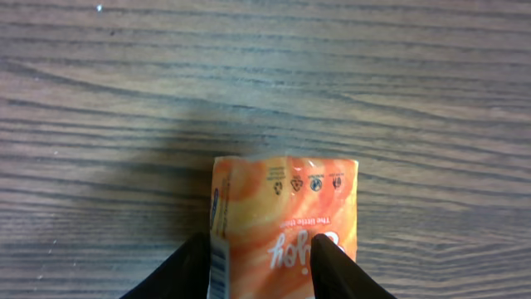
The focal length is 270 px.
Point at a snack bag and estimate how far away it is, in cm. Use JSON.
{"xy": [284, 196], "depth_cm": 8.7}
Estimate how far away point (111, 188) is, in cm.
11.2
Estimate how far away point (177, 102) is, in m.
0.12
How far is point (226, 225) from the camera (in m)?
0.09
